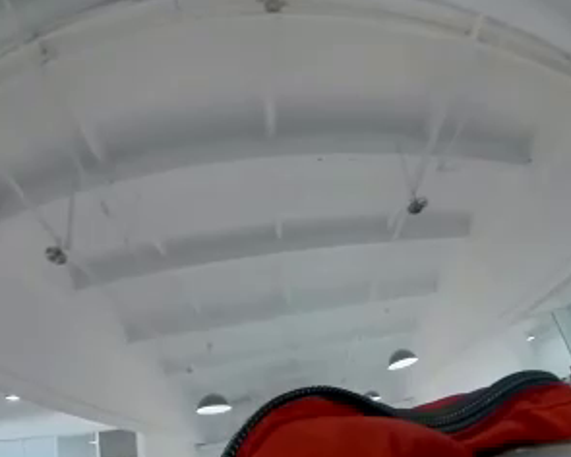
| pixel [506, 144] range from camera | 2.84 m |
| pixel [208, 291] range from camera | 4.48 m |
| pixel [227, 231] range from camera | 3.73 m |
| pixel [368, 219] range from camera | 3.75 m |
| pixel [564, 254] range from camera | 2.40 m |
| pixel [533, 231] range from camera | 2.86 m |
